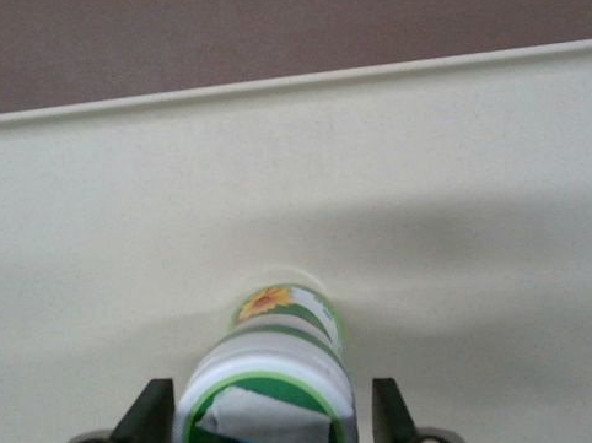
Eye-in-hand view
Relative to my fingertips, how far to the side is the tray at (x=485, y=208)? Answer: right: 8.8 cm
How far must the end effector move forward until its tips are level with the tray at (x=485, y=208)? Answer: 5.8 cm
According to the camera on the gripper, do we move up or down to point at the tray at (x=485, y=208)? Answer: up
